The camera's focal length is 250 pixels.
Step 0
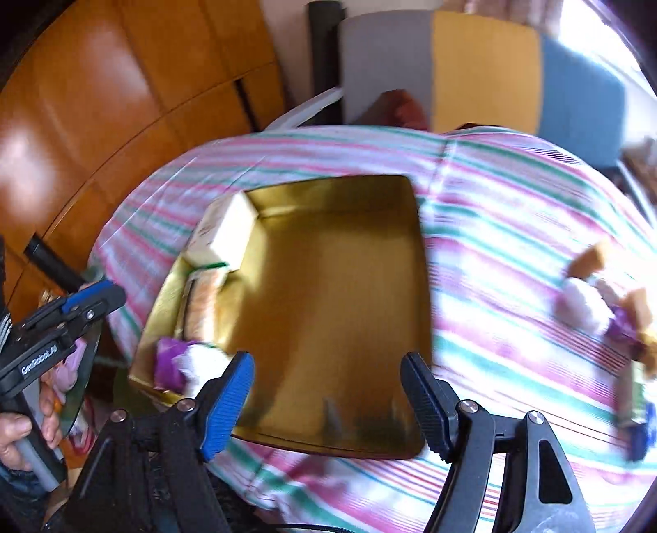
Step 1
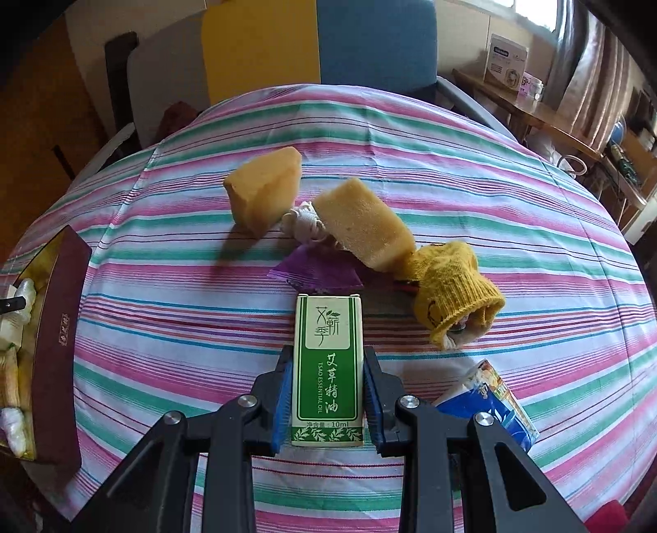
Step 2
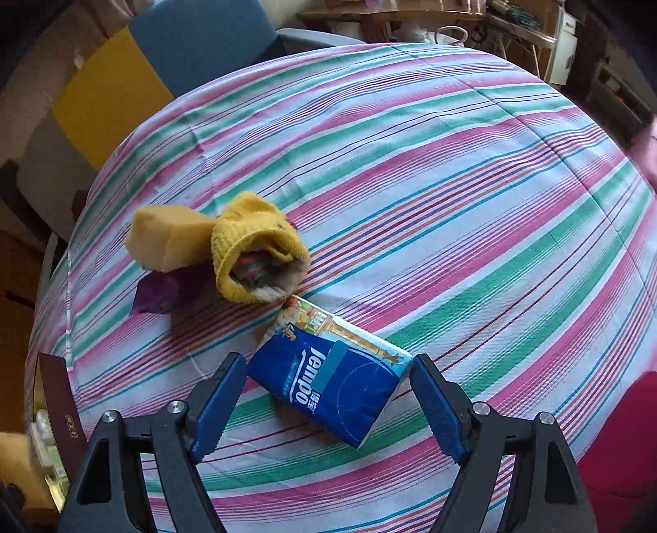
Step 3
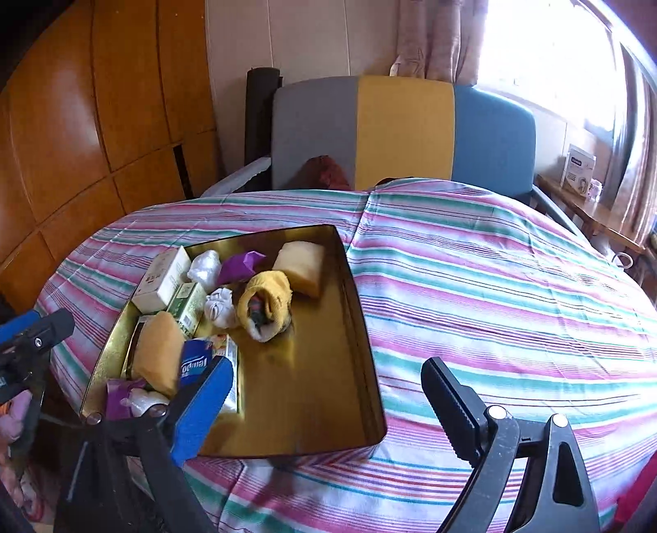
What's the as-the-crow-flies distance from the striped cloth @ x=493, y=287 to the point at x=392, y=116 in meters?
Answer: 0.806 meters
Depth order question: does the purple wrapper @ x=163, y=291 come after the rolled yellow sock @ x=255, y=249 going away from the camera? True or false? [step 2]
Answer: true
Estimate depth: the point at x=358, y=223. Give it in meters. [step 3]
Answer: 0.434 meters
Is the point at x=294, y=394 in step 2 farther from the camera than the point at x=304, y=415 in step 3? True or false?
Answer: false
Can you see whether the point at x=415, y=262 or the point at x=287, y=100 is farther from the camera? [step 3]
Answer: the point at x=287, y=100
